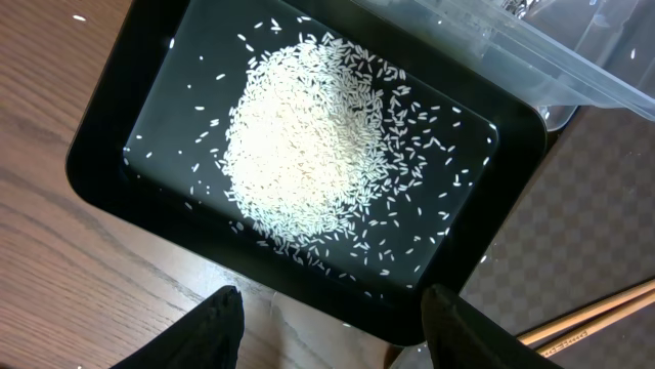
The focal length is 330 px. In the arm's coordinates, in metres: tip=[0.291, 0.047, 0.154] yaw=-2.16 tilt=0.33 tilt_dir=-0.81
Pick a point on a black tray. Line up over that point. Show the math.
Black tray: at (139, 190)
Going straight down, the gripper lands at: (313, 200)
Error right in the picture ≈ -0.130 m
Error up in the picture ≈ 0.008 m
Picture right, in the arm's axes = (cos(yaw), sin(yaw)) = (cos(-2.16), sin(-2.16)) = (-0.556, -0.831)
Picture up, in the arm's axes = (-sin(yaw), cos(yaw)) = (0.831, -0.556)
Move = error right × picture right + error up × picture up = -0.130 × (-0.556, -0.831) + 0.008 × (0.831, -0.556) = (0.079, 0.104) m
Goal = tip + move = (0.291, 0.047) + (0.079, 0.104) = (0.370, 0.151) m
Distance to move = √(0.079² + 0.104²) = 0.131 m
Already lined up (within 0.02 m)? 0.131 ≥ 0.02, so no
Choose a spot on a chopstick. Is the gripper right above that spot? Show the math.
Chopstick: at (597, 323)
Going straight down, the gripper lands at: (313, 200)
Error right in the picture ≈ 0.248 m
Error up in the picture ≈ -0.110 m
Picture right, in the arm's axes = (cos(yaw), sin(yaw)) = (cos(-2.16), sin(-2.16)) = (-0.556, -0.831)
Picture up, in the arm's axes = (-sin(yaw), cos(yaw)) = (0.831, -0.556)
Move = error right × picture right + error up × picture up = 0.248 × (-0.556, -0.831) + (-0.110) × (0.831, -0.556) = (-0.229, -0.145) m
Goal = tip + move = (0.291, 0.047) + (-0.229, -0.145) = (0.062, -0.098) m
Distance to move = √((-0.229)² + (-0.145)²) = 0.271 m
Lined up (within 0.02 m)? 0.271 ≥ 0.02, so no
